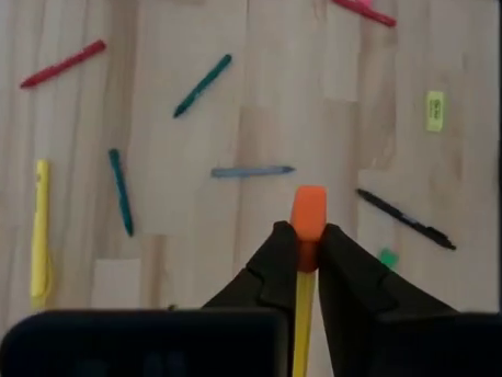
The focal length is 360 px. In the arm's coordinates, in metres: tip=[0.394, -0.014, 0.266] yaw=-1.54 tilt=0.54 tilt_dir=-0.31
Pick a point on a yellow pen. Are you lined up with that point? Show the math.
Yellow pen: at (38, 235)
Going straight down, the gripper lands at: (238, 239)
Gap right in the image ≈ -0.186 m
Gap up in the image ≈ 0.004 m
Image right, in the arm's axes = (cos(yaw), sin(yaw)) = (cos(-1.54), sin(-1.54)) = (0.031, -1.000)
Image up, in the arm's axes = (-sin(yaw), cos(yaw)) = (1.000, 0.031)
Move = gap right × image right + gap up × image up = -0.186 × (0.031, -1.000) + 0.004 × (1.000, 0.031) = (-0.002, 0.186) m
Goal = tip + move = (0.394, -0.014) + (-0.002, 0.186) = (0.392, 0.172) m
Distance to move = √((-0.002)² + 0.186²) = 0.186 m
Lined up (within 0.02 m)? 0.186 ≥ 0.02, so no
